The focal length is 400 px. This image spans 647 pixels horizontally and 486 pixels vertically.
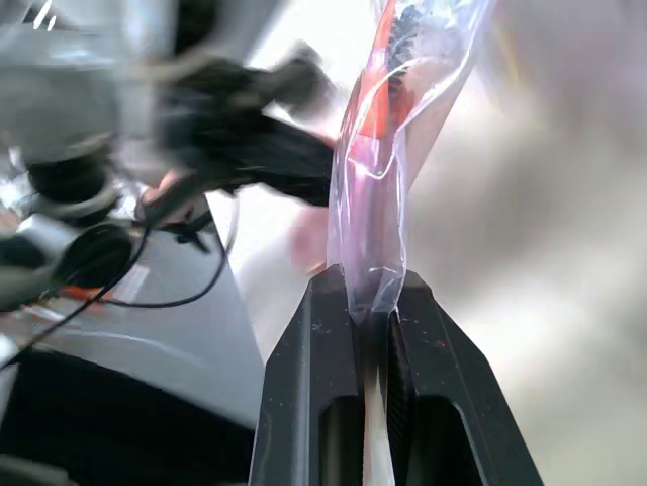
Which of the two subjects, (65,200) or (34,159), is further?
(65,200)

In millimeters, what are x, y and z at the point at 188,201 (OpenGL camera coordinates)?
(-68, 18, -199)

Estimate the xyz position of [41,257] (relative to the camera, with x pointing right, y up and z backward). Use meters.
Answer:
(-0.223, -0.016, -0.310)

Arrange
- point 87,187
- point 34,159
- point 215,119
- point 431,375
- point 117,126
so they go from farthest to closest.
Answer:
point 87,187
point 34,159
point 117,126
point 215,119
point 431,375

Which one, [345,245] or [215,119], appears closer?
[345,245]

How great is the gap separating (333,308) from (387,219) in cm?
1.9

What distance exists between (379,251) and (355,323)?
0.54 inches

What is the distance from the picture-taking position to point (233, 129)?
0.164 m

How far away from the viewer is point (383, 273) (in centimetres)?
7.3

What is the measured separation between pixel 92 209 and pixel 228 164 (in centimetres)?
18.1

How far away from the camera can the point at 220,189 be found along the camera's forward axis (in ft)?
0.635

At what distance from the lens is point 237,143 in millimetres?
167

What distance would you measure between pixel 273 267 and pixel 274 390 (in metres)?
0.296

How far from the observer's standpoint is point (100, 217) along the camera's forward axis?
308 mm

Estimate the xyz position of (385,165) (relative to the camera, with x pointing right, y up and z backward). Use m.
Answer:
(0.011, 0.013, -0.075)

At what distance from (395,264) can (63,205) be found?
300mm

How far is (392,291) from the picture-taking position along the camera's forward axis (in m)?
0.072

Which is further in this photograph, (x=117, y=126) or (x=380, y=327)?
(x=117, y=126)

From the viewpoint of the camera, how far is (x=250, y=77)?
17.5 centimetres

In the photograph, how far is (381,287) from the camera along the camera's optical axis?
0.072 metres

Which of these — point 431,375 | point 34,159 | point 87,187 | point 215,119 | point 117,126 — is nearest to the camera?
point 431,375

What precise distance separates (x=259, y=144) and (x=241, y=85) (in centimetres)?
2.5

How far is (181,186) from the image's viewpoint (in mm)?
192
